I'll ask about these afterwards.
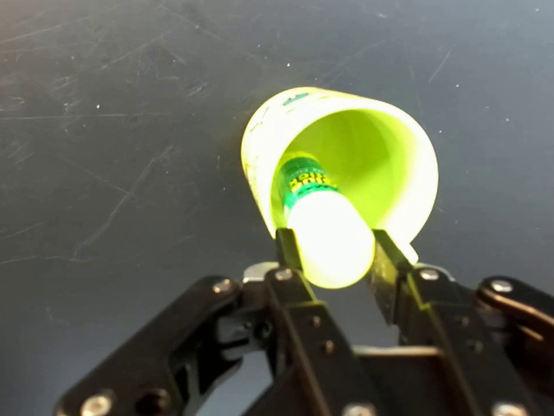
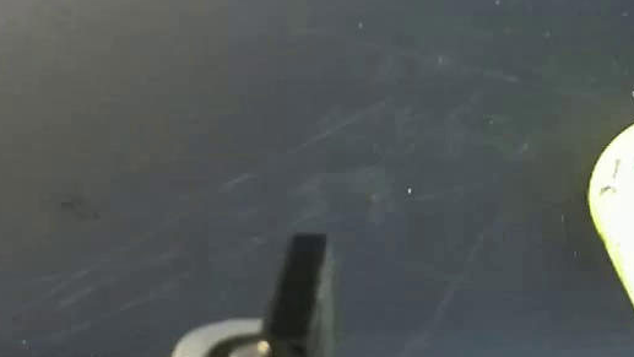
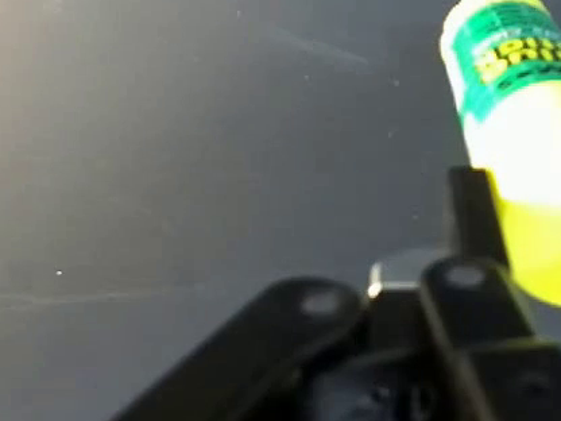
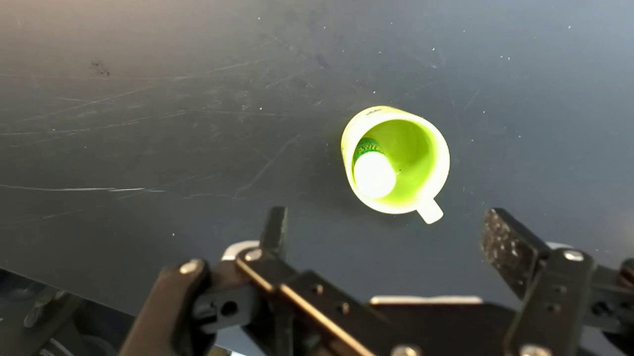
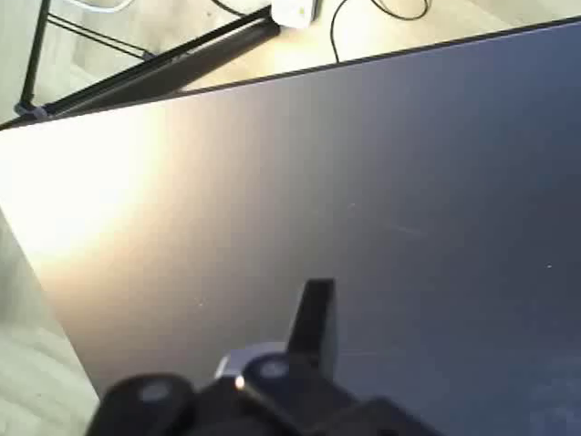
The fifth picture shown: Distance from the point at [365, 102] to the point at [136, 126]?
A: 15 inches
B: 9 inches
B

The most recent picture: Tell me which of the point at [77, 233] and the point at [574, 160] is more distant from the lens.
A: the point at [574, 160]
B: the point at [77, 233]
B

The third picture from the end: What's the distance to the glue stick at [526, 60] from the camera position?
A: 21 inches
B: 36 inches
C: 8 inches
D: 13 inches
C

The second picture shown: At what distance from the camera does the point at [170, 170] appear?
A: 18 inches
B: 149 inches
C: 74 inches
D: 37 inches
A

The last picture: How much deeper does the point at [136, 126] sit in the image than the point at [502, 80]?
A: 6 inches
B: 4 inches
A

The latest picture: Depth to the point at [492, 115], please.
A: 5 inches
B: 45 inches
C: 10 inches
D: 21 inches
D

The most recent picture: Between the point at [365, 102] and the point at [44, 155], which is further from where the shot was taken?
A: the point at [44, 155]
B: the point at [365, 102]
A

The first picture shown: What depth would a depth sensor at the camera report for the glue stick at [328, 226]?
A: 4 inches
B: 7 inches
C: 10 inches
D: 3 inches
B

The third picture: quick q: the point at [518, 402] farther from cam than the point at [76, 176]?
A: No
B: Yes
A

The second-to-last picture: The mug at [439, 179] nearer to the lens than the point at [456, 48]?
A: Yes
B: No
A

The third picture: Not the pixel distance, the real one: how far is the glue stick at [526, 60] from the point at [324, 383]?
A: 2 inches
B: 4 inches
B

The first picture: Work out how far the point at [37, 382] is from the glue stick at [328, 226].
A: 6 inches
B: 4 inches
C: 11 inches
C

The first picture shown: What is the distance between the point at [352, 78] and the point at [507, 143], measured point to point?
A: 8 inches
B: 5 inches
B

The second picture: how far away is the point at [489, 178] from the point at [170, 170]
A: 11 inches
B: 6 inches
B

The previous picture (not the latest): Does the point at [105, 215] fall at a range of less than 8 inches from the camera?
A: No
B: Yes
A

